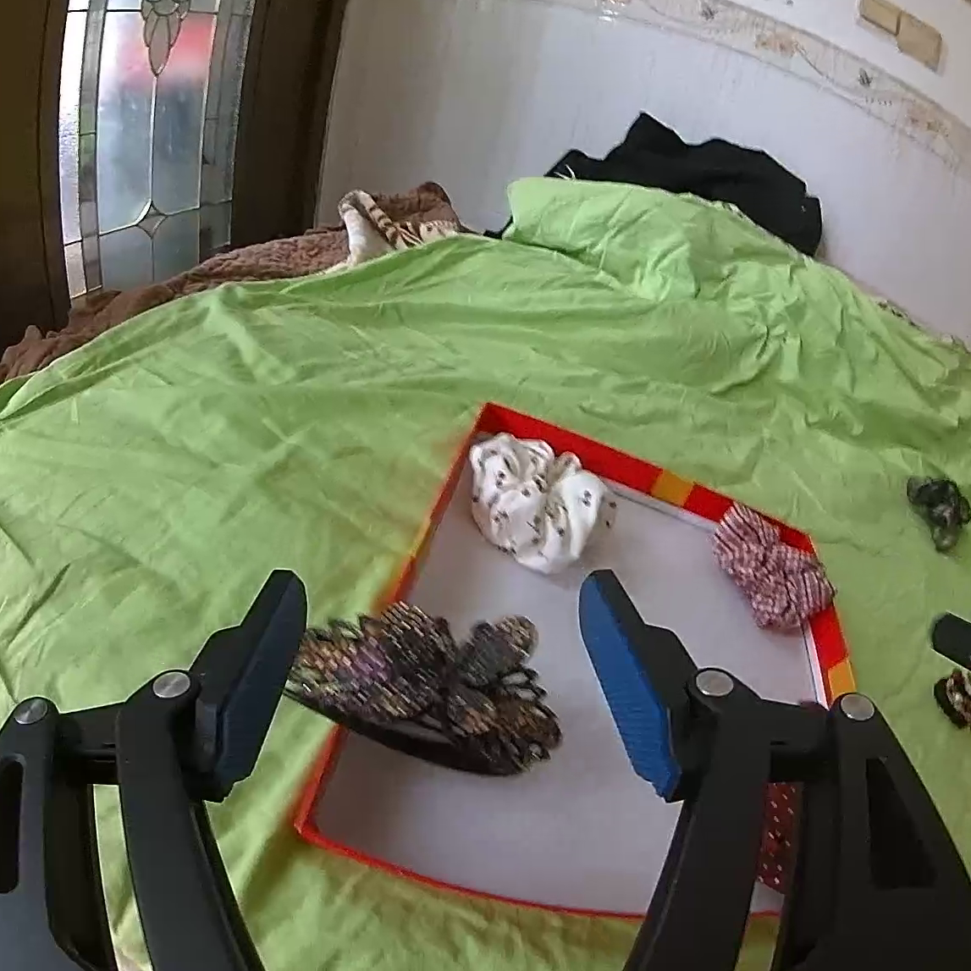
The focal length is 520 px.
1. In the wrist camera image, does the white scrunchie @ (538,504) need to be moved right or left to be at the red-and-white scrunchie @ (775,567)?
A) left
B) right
B
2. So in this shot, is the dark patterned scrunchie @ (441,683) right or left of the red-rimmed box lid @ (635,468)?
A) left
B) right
A
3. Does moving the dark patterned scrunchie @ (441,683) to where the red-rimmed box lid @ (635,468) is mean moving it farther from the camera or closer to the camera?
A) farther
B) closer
A
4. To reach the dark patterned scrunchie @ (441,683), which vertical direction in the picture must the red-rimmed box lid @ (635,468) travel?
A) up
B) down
B
